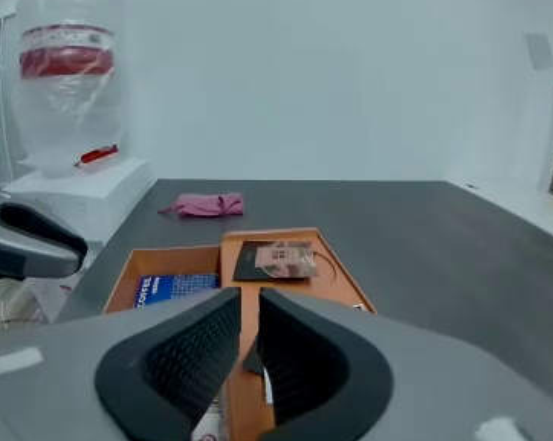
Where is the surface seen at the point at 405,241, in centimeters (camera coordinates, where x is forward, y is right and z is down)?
(45.6, 26.5, 5.0)

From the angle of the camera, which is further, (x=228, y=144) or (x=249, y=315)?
(x=228, y=144)

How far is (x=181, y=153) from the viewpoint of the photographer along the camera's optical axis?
64.0 cm

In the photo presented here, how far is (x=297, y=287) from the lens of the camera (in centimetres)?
23.5

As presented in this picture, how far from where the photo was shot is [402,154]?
793 millimetres

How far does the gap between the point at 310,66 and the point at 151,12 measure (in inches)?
19.29

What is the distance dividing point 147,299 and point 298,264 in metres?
0.19

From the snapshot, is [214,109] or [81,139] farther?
[214,109]

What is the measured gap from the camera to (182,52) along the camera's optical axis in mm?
500

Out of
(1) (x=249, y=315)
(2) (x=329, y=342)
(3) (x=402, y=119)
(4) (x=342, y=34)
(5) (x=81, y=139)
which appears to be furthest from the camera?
(3) (x=402, y=119)

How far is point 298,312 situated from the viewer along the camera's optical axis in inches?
3.50

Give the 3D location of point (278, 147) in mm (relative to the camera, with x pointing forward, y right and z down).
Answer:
(693, 9, -226)

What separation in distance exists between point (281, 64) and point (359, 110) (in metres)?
0.29

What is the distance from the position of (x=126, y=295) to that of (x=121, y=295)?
1.2 cm

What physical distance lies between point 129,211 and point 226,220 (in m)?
0.22

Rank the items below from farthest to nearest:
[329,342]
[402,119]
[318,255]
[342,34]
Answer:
[402,119], [342,34], [318,255], [329,342]

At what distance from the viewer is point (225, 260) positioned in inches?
10.45

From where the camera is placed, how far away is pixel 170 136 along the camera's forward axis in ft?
2.00

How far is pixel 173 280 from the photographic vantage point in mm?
292

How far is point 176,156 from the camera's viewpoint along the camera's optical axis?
0.64 meters

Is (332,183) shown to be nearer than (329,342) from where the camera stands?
No

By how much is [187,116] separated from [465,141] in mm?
1114

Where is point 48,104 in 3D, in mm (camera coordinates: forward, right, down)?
(265, -407, -191)
